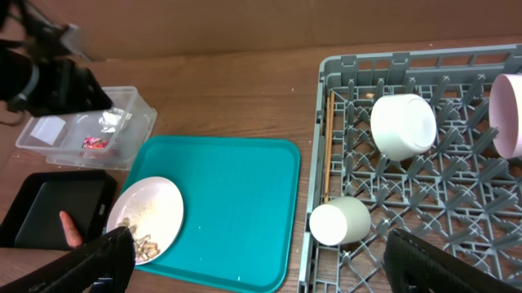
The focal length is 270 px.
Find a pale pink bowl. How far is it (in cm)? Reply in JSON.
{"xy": [506, 89], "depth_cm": 36.5}
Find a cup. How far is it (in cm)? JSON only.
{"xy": [403, 124], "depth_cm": 41.5}
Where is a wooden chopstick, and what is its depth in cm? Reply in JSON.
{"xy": [332, 94], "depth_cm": 58.0}
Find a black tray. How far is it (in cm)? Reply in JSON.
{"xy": [77, 192], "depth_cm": 67.8}
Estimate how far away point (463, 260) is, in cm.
39.3
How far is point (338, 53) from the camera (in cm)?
67.7
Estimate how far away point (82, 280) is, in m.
0.069
